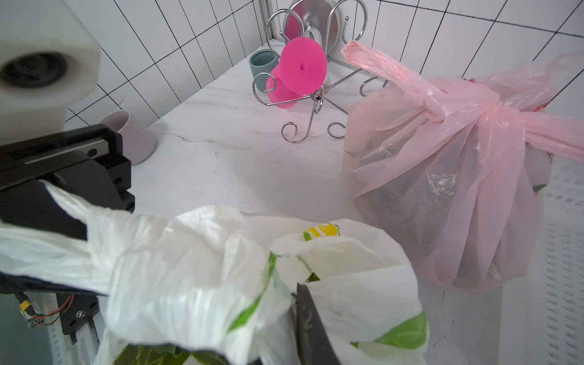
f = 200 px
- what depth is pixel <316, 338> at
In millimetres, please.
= 64
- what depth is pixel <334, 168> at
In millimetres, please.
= 419
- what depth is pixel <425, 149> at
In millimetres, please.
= 207
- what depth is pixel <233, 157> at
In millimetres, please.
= 474
